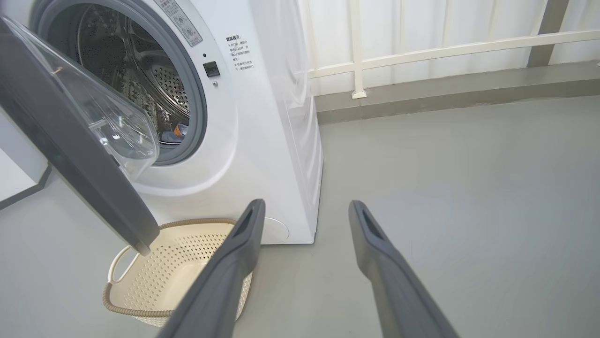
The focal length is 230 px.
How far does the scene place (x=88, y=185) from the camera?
0.200m

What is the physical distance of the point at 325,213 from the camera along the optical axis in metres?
0.634

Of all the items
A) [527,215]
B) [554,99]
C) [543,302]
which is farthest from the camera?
[554,99]

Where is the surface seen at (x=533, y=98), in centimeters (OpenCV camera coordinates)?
(90.5, -27.2, 85.2)

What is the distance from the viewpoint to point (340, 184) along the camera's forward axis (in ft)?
2.362

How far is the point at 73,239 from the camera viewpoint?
31.74 inches

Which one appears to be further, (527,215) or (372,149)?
(372,149)

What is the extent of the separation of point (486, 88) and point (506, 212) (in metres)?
0.614

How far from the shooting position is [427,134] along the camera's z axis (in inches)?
32.89

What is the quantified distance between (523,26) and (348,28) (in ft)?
2.191

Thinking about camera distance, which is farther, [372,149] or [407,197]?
[372,149]

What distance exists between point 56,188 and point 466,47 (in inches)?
82.59

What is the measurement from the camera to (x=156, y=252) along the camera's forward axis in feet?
1.825

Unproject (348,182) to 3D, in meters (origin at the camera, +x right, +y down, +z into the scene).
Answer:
(0.155, 0.044, 0.718)

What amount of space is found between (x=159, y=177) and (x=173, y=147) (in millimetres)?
89

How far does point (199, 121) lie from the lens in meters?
0.410

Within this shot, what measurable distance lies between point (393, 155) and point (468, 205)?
28.4cm

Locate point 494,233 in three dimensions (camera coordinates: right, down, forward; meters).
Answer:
(0.414, 0.136, 0.477)

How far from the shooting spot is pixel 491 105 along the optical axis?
2.927 ft

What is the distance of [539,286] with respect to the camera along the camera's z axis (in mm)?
375

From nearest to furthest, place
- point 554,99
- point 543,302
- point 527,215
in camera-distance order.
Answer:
1. point 543,302
2. point 527,215
3. point 554,99

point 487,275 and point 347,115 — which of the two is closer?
point 487,275

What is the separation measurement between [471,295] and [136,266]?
685 millimetres
